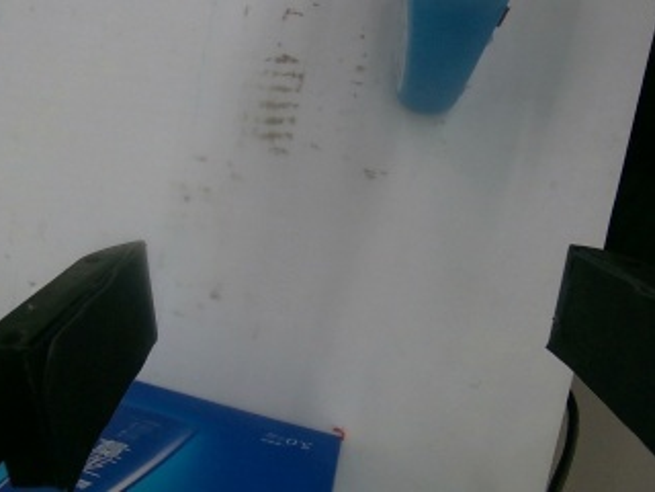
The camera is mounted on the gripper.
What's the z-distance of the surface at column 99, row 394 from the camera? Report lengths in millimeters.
75 mm
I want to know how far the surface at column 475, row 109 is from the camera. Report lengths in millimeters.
308 mm
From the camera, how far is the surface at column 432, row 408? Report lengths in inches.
12.4 in
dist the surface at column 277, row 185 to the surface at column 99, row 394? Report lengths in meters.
0.258 m
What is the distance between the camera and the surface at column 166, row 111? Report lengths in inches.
13.0 in
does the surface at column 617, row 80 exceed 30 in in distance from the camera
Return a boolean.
False
